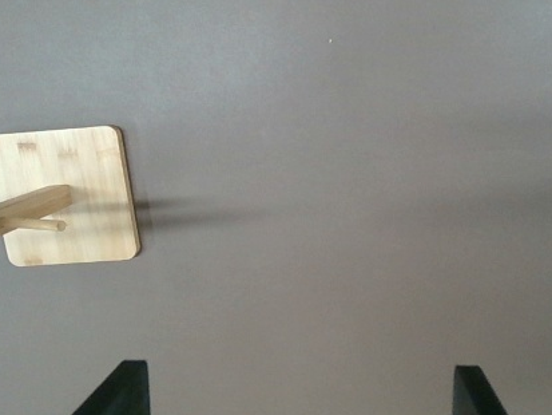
Question: Guess how far the surface at [547, 146] is from the lens.
[A] 55 cm
[B] 26 cm
[C] 5 cm
[D] 12 cm
Answer: [A] 55 cm

Question: Work out how far the surface at [145, 232] is from the camera's viewpoint.
[A] 36 cm
[B] 64 cm
[C] 116 cm
Answer: [B] 64 cm

Question: dist the surface at [392, 395] to the surface at [504, 264]?
[A] 52 cm
[B] 22 cm
[C] 14 cm
[D] 34 cm
Answer: [B] 22 cm

Question: What's the z-distance of the surface at [504, 264] from the camera?
[A] 59 cm
[B] 90 cm
Answer: [A] 59 cm

Question: How far are the surface at [145, 232] and the surface at [547, 146] from each other?
[A] 48 cm
[B] 28 cm
Answer: [A] 48 cm

